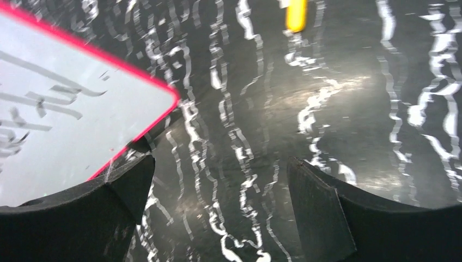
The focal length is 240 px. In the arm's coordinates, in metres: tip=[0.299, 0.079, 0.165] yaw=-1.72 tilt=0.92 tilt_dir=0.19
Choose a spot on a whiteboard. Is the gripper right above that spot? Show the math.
Whiteboard: pixel (82, 103)
Where the gripper would land: (272, 145)
Gap right in the image ≈ -0.174 m
Gap up in the image ≈ 0.046 m
Image right, in the arm's axes = (cos(yaw), sin(yaw)) = (cos(-1.72), sin(-1.72)) = (-0.149, -0.989)
Image up, in the arm's axes = (-sin(yaw), cos(yaw)) = (0.989, -0.149)
Move = gap right · image right + gap up · image up = -0.174 · (-0.149, -0.989) + 0.046 · (0.989, -0.149) = (0.071, 0.165) m
Goal = tip + move = (0.299, 0.079) + (0.071, 0.165) = (0.370, 0.244) m
Distance to move = √(0.071² + 0.165²) = 0.180 m
Lined up (within 0.02 m)? 0.180 ≥ 0.02, so no
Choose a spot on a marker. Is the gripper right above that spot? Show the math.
Marker: pixel (296, 15)
Where the gripper would land: (272, 145)
Gap right in the image ≈ 0.030 m
Gap up in the image ≈ 0.143 m
Image right, in the arm's axes = (cos(yaw), sin(yaw)) = (cos(-1.72), sin(-1.72)) = (-0.149, -0.989)
Image up, in the arm's axes = (-sin(yaw), cos(yaw)) = (0.989, -0.149)
Move = gap right · image right + gap up · image up = 0.030 · (-0.149, -0.989) + 0.143 · (0.989, -0.149) = (0.137, -0.051) m
Goal = tip + move = (0.299, 0.079) + (0.137, -0.051) = (0.436, 0.028) m
Distance to move = √(0.137² + (-0.051)²) = 0.146 m
Lined up (within 0.02 m)? 0.146 ≥ 0.02, so no
